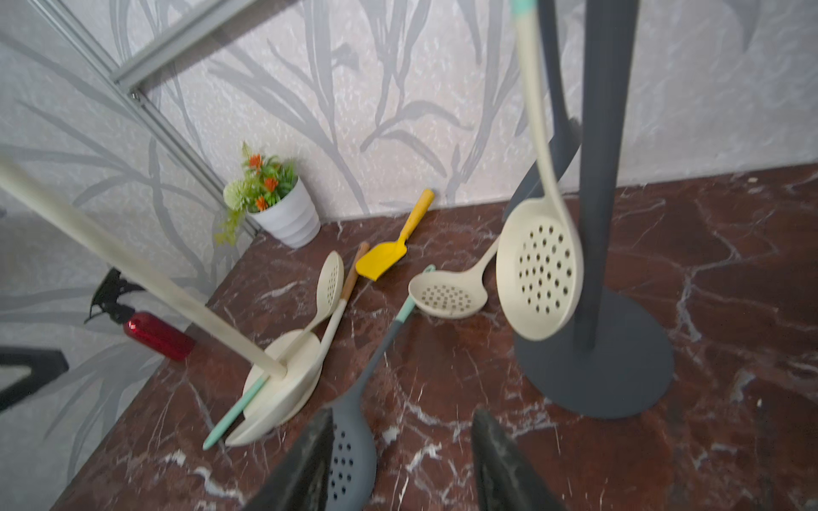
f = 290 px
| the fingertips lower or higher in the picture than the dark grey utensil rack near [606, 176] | lower |
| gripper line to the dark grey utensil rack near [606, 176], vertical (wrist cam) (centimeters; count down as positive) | -5 |
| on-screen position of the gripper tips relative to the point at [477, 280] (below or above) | below |
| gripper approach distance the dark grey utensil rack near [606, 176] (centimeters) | 11 |
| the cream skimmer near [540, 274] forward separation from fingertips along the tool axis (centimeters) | 9 |
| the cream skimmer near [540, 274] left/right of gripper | right |
